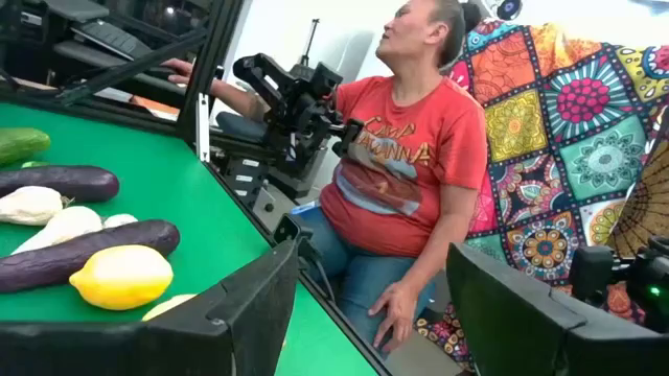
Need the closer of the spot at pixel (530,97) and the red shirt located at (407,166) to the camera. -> The red shirt located at (407,166)
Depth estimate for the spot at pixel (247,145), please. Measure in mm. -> 891 millimeters
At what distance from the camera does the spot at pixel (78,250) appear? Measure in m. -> 0.279 meters
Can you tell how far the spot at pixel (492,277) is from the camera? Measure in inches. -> 2.9 inches
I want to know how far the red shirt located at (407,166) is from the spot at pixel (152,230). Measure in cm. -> 58.6 centimeters
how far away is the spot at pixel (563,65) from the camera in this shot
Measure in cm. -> 151.1 centimeters
